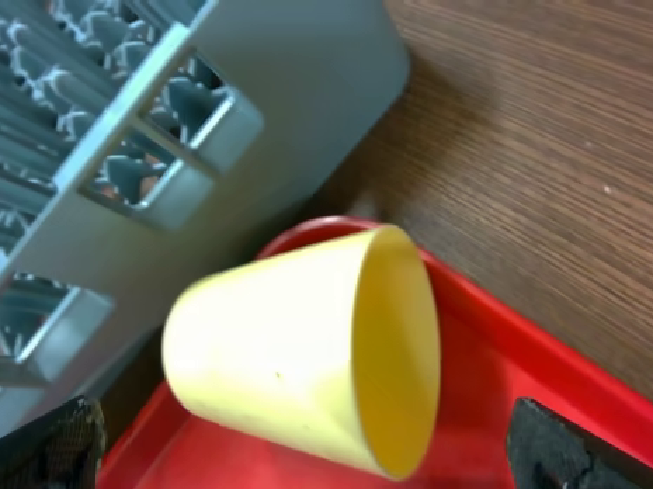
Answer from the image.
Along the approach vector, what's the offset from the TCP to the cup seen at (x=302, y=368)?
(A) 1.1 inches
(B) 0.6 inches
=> A
